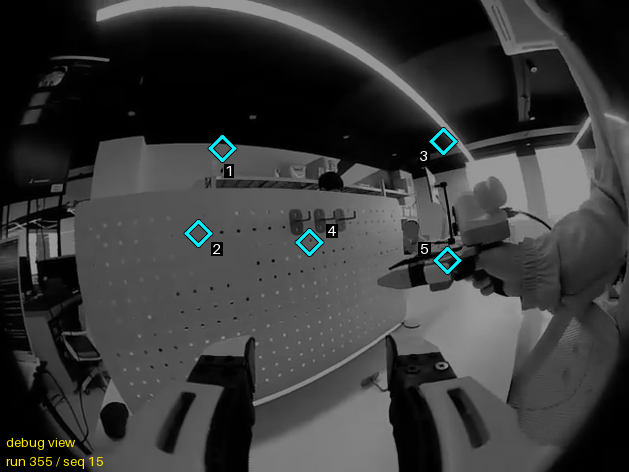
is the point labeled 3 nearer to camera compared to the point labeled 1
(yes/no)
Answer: No
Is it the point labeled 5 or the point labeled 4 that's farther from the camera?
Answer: The point labeled 4
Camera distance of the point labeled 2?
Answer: Around 25.3 cm
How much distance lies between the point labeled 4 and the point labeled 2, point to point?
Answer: Around 18.7 cm
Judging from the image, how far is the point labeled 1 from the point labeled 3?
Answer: Around 433.8 cm
